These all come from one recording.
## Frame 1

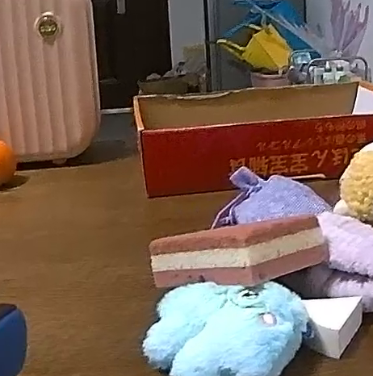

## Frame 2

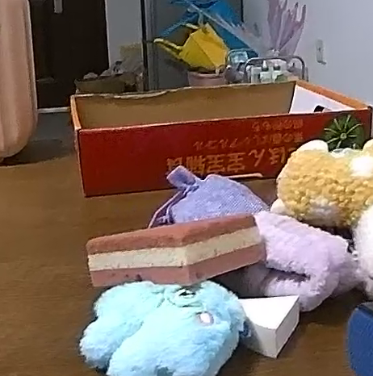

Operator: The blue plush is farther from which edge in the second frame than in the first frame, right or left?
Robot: right
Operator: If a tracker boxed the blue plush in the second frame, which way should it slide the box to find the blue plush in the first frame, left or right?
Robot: right
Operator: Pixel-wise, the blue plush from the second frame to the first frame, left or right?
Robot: right
